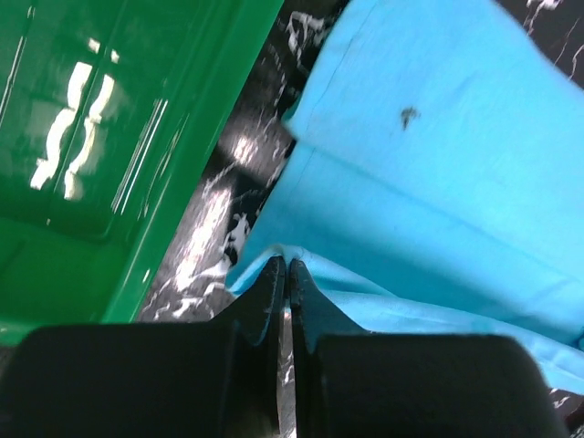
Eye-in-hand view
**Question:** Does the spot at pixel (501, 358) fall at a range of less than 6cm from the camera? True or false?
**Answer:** true

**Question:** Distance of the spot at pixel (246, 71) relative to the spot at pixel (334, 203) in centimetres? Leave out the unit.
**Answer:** 11

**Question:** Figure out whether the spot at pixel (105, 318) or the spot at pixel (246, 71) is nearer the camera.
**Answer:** spot at pixel (246, 71)

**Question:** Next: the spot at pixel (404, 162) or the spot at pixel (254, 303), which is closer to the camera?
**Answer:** spot at pixel (254, 303)

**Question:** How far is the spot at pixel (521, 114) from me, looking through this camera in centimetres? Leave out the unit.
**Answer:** 23

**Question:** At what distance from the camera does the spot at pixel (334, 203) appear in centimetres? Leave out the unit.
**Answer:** 21

